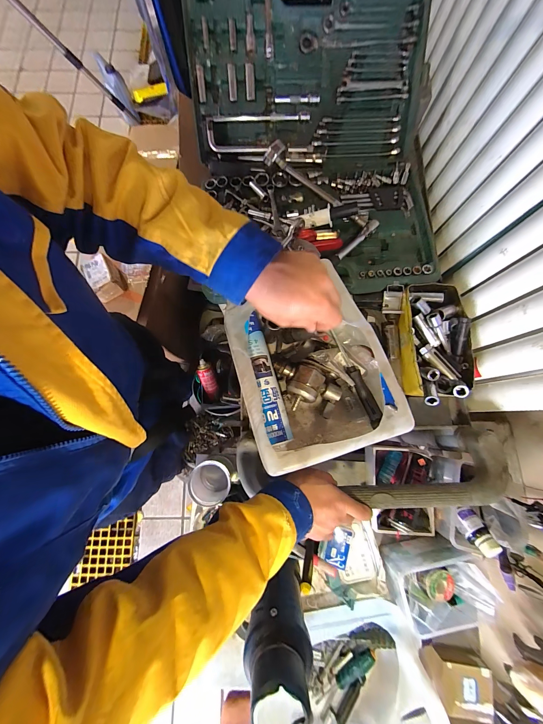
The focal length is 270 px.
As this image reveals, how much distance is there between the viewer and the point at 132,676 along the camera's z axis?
200mm

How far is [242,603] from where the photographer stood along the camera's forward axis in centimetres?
28.0

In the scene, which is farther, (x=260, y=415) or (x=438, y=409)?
(x=438, y=409)

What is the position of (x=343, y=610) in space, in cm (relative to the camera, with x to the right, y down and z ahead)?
(14.0, 48.4, 53.5)

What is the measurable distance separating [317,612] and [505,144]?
3.229ft

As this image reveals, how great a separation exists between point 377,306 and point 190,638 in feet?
2.093

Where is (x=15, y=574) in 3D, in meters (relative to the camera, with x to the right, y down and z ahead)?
(-0.155, 0.129, 0.163)

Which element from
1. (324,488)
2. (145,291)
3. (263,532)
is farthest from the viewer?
(145,291)

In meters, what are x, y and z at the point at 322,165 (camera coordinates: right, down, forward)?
(0.127, -0.498, 0.677)

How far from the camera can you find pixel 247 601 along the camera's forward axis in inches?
11.24

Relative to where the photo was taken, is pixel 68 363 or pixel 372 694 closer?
pixel 68 363

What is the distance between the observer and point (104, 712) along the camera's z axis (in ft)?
0.614

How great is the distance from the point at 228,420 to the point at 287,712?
3.150ft

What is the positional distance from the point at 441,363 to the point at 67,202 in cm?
64.2

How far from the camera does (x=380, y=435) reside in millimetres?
337

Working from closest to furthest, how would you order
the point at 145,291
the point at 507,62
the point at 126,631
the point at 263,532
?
the point at 126,631, the point at 263,532, the point at 507,62, the point at 145,291

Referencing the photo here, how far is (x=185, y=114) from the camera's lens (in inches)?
43.10

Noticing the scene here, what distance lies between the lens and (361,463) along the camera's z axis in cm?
62.0

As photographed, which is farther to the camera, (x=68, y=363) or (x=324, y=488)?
(x=324, y=488)

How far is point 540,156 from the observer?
18.46 inches

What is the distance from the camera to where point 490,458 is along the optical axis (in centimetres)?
48.8

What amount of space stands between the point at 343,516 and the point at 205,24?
103.0cm

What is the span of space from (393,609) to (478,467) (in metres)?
0.317
